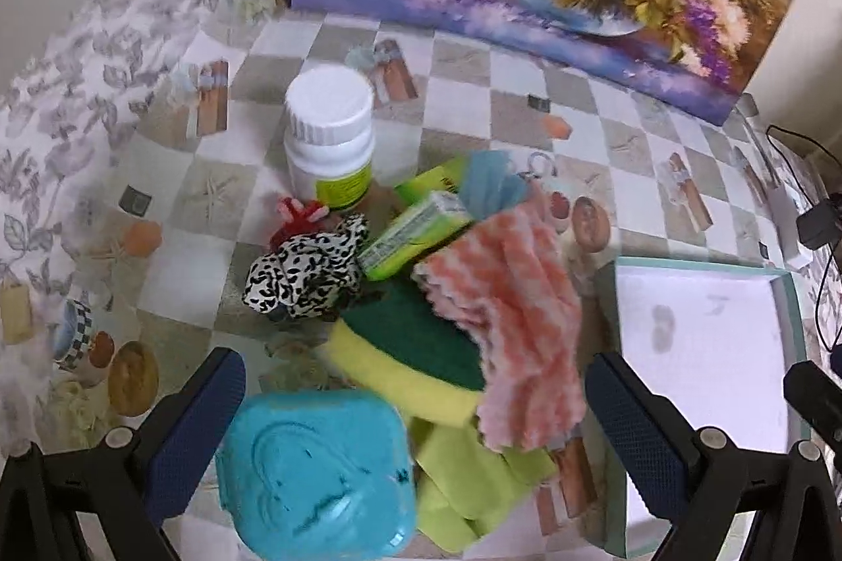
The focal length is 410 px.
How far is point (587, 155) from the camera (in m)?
0.361
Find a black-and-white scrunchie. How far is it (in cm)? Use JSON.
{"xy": [308, 271], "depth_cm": 23.0}
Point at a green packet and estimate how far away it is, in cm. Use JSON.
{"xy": [414, 232], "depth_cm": 23.0}
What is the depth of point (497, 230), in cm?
23.1
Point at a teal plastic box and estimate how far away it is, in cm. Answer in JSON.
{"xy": [315, 468], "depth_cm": 14.6}
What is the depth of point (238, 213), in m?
0.286
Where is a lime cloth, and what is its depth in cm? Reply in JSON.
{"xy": [466, 482], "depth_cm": 21.5}
